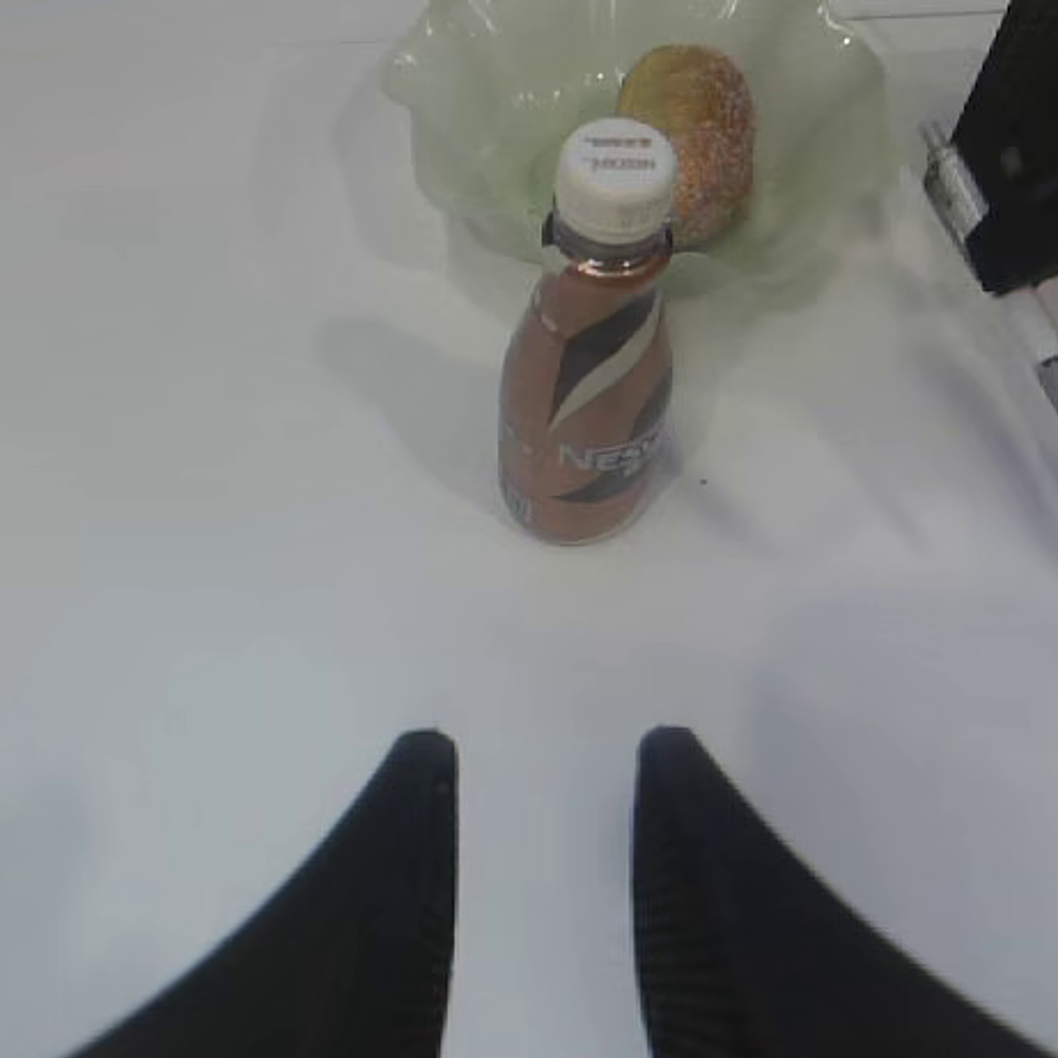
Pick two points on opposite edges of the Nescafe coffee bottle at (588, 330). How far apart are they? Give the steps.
Real span ≈ 4.6 cm
Edges: (521, 322), (667, 340)
Span in pixels = sqrt((667 - 521)^2 + (340 - 322)^2) = 147 px
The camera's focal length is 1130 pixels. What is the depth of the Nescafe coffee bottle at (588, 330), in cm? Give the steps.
Distance from the camera = focal length * real span / span in pixels = 1130 * 4.6 / 147 = 35.4 cm
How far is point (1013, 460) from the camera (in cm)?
45.5
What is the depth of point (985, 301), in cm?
50.1
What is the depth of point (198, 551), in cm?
42.0
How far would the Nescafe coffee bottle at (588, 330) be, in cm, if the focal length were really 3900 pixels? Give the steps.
Distance from the camera = focal length * real span / span in pixels = 3900 * 4.6 / 147 = 122.0 cm
